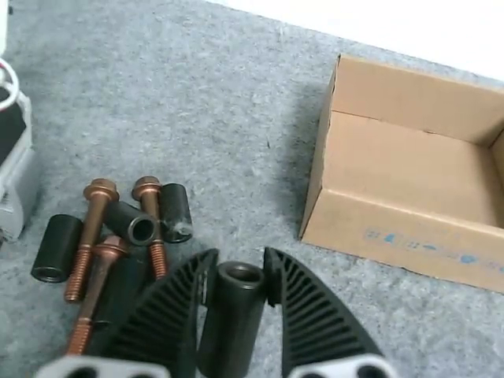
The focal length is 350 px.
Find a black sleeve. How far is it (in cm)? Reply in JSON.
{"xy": [230, 323], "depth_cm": 12.0}
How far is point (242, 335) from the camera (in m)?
0.12
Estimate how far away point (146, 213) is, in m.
0.20
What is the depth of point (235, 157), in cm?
27.3
